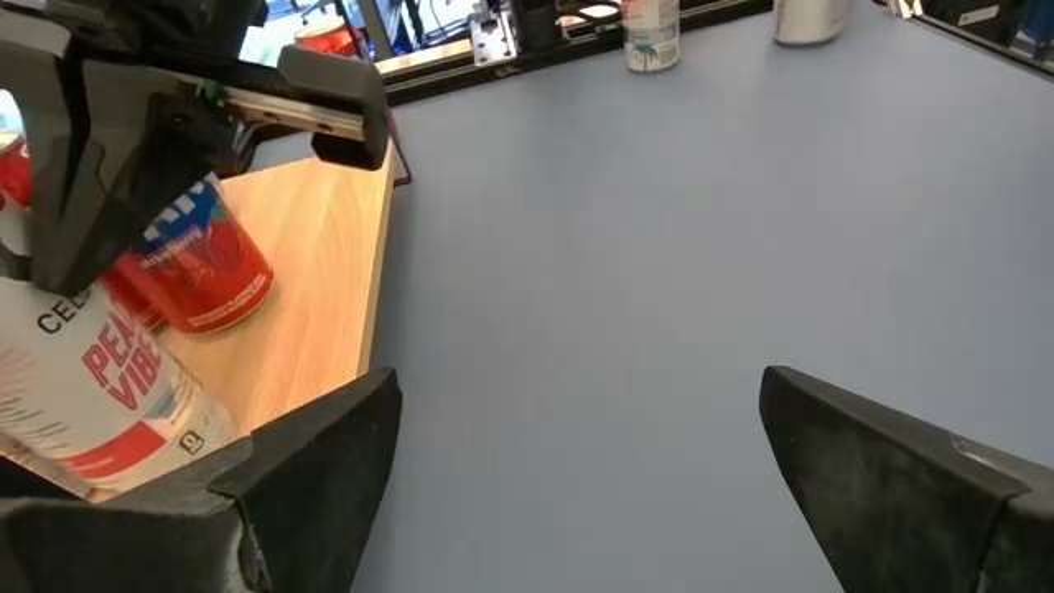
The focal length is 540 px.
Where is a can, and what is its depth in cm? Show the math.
Location: (195, 266)
Opposite edges: (153, 304), (245, 231)
Apparent size = sqrt((245 - 153)^2 + (304 - 231)^2) = 117 px
Real size ≈ 6.5 cm
Distance = focal length * real size / apparent size = 540 * 6.5 / 117 = 30.0 cm
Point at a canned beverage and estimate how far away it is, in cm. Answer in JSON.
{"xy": [107, 410], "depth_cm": 20.8}
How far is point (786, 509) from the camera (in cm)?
23.6
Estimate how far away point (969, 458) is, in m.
0.067
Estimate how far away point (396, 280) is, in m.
0.430
